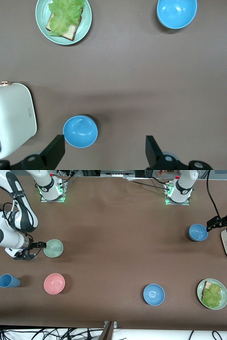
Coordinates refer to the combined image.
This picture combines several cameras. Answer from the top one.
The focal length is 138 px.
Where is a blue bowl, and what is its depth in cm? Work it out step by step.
Pixel: (80, 131)
Opposite edges: (75, 116), (85, 147)
Apparent size = √((85 − 75)² + (147 − 116)²) = 33 px
Real size ≈ 13.4 cm
Distance from the camera = focal length × real size ÷ apparent size = 138 × 13.4 ÷ 33 = 56.0 cm
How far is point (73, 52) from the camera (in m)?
0.534
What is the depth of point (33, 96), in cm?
56.6
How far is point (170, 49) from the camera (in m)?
0.533
